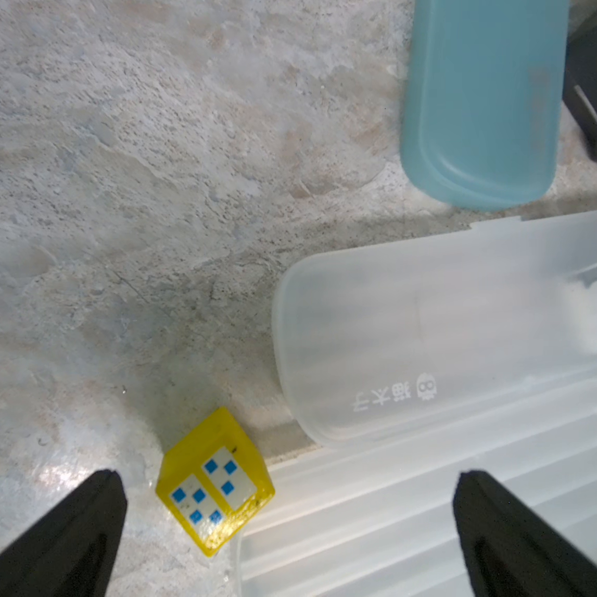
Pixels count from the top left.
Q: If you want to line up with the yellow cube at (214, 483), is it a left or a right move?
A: left
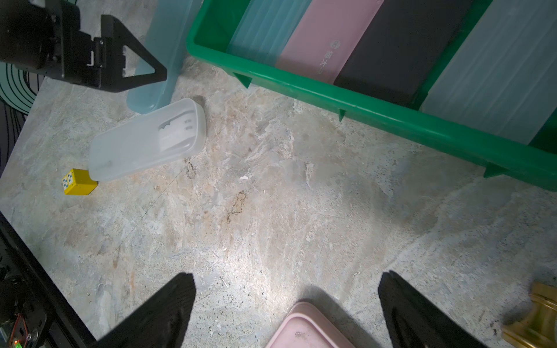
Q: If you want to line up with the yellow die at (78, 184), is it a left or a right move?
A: left
